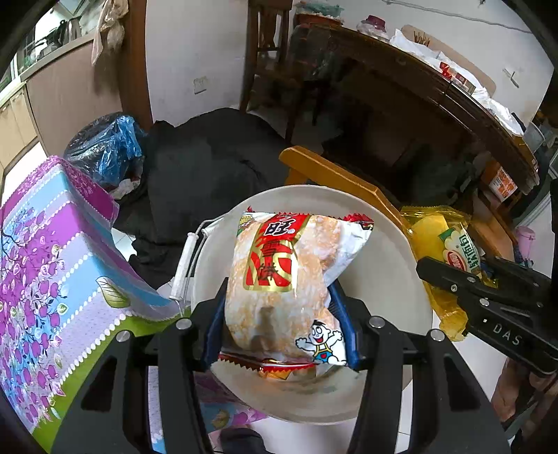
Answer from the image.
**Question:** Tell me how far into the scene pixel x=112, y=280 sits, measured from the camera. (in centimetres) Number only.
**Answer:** 17.5

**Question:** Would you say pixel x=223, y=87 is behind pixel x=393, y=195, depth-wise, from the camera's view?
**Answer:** Yes.

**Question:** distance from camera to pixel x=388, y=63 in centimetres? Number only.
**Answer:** 31.9

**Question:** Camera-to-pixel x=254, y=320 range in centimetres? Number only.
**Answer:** 7.5

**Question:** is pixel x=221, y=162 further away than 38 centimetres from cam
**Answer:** Yes.

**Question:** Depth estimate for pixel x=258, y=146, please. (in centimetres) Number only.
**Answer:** 88.2

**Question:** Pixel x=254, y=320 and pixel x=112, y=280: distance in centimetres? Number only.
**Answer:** 20.2

